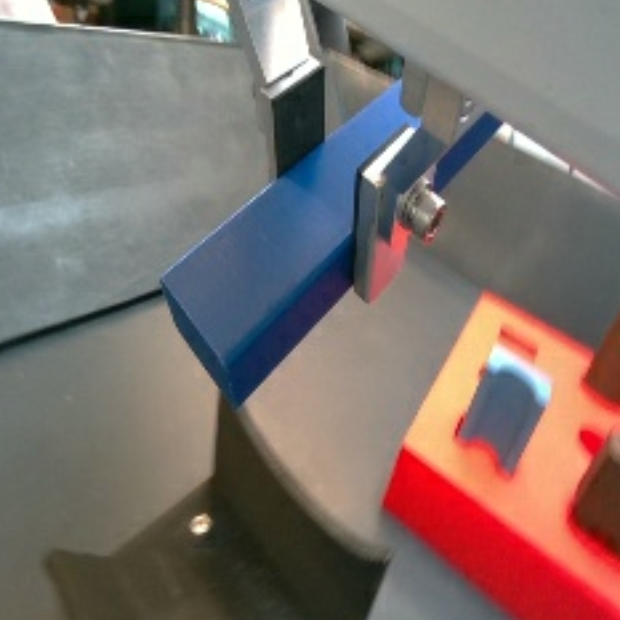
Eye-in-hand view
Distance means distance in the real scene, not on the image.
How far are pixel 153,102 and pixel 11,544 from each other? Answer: Approximately 33.5 cm.
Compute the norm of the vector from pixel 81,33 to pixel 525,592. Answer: Approximately 50.8 cm.
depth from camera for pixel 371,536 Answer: Approximately 27.9 cm.
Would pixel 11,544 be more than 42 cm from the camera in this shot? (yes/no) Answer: No.
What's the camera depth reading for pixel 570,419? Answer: Approximately 32.6 cm.
